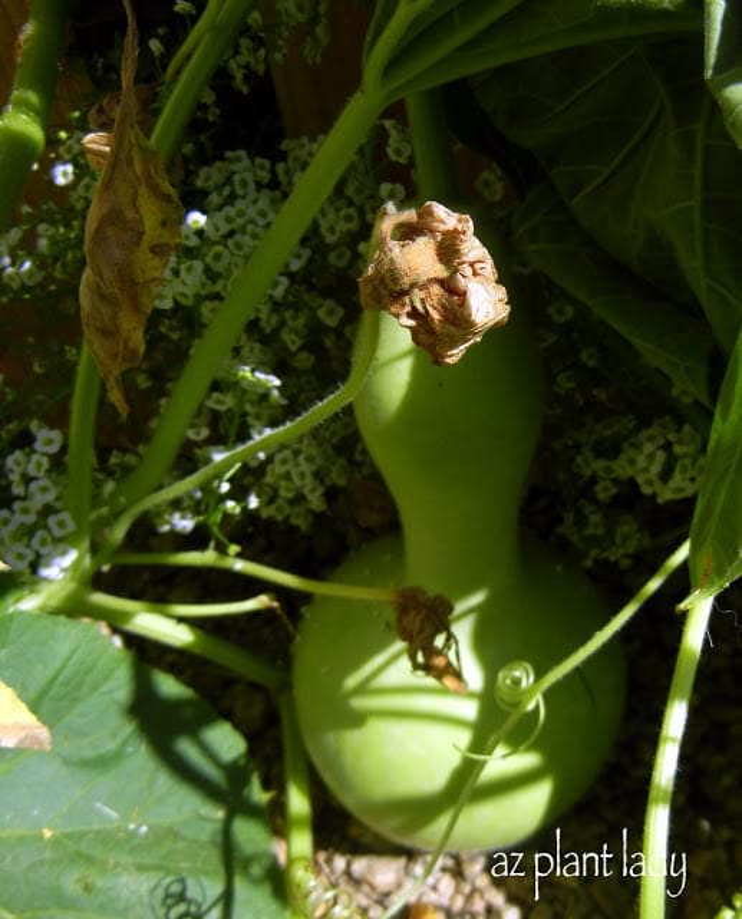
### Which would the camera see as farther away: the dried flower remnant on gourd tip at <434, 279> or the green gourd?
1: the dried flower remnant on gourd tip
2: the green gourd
2

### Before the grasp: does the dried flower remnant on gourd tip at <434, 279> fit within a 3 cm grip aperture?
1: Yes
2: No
2

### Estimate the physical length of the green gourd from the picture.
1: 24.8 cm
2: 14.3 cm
1

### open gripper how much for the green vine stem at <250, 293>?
1.2 cm

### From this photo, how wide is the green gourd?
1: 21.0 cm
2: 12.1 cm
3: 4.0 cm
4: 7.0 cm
2

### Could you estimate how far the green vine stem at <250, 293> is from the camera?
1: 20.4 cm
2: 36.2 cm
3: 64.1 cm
3

